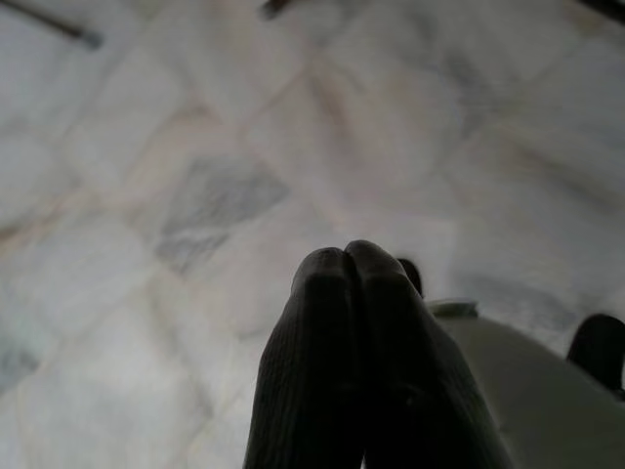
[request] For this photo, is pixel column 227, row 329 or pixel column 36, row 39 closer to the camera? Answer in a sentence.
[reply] From the camera's viewpoint, the closer of pixel column 227, row 329 and pixel column 36, row 39 is pixel column 227, row 329.
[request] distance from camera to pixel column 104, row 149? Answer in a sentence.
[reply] The distance between the lens and pixel column 104, row 149 is 75.4cm.
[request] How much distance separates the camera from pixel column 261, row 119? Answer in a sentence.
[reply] The depth of pixel column 261, row 119 is 67.2cm.
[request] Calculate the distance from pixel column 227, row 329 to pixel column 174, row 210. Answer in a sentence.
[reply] The distance from pixel column 227, row 329 to pixel column 174, row 210 is 22.4cm.
